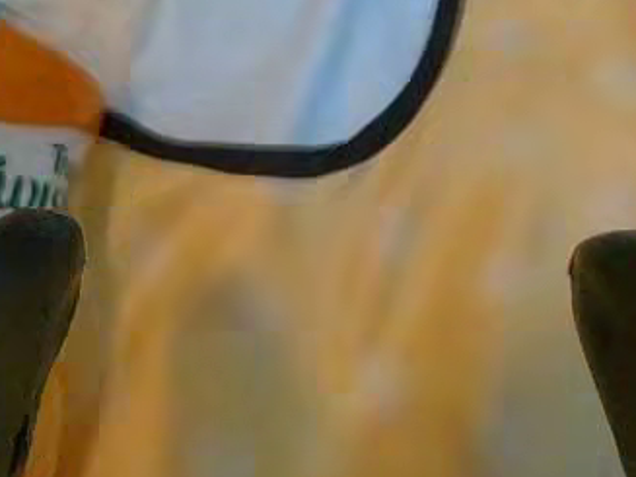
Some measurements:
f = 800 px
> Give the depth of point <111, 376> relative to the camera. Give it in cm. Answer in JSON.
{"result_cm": 15.5}
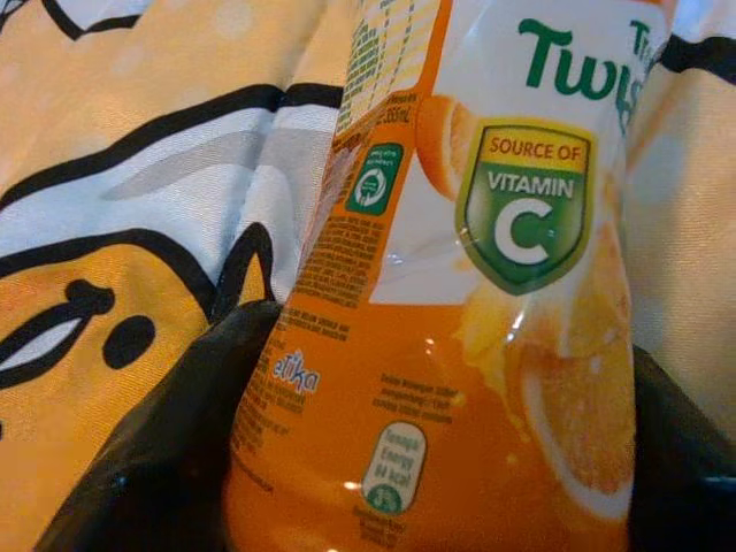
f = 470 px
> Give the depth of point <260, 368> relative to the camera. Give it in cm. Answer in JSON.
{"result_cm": 6.7}
